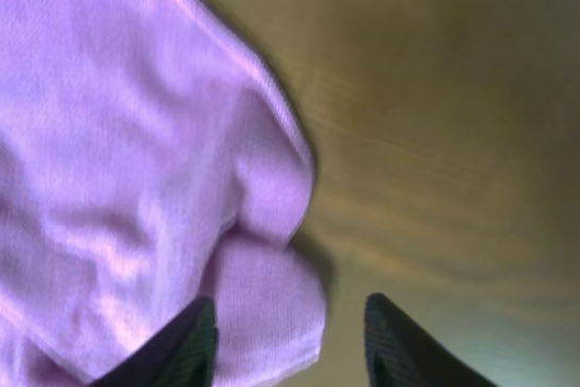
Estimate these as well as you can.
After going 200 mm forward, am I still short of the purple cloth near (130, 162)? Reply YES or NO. NO
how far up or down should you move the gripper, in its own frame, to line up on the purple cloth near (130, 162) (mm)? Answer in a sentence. In the gripper frame, the vertical correction needed to align with the purple cloth near (130, 162) is 4 mm up.
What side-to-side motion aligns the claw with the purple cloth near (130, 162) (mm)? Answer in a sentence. Measured sideways from the fingers, the position of the purple cloth near (130, 162) is 88 mm to the left.
